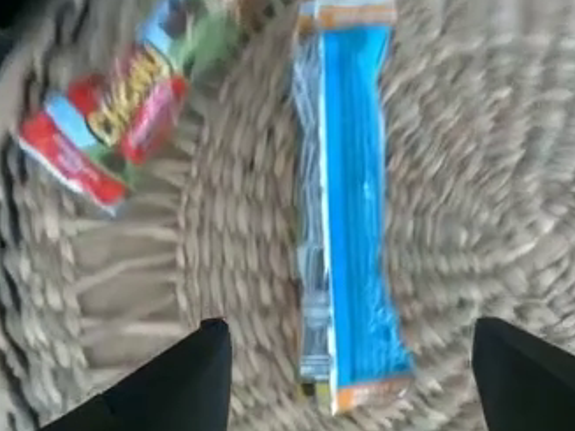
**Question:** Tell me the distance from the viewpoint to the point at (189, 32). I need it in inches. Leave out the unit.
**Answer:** 7.1

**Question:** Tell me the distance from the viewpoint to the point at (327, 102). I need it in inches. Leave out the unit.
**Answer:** 7.0

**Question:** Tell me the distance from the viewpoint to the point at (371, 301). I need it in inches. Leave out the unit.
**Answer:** 6.9

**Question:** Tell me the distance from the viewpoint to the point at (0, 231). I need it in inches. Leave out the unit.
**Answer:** 7.8

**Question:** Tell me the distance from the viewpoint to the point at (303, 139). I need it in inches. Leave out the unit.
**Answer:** 7.9

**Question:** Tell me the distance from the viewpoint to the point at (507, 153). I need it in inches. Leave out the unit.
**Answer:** 7.9

